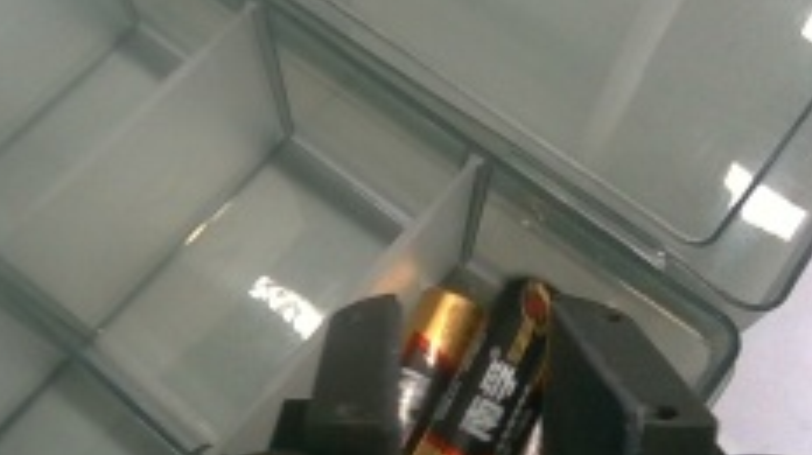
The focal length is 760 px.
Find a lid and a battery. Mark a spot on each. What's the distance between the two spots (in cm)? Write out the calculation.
Lid: pixel (677, 54), depth ≈ 17.4 cm
Battery: pixel (481, 421), depth ≈ 13.4 cm
Offset in the image plane ≈ 9.3 cm
Depth offset = 17.4 - 13.4 = 4.0 cm
Total distance = √(offset in the image plane² + depth offset²) = √(9.3² + 4.0²) = 10.1 cm
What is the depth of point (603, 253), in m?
0.12
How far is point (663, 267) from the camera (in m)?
0.12
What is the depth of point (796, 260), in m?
0.16
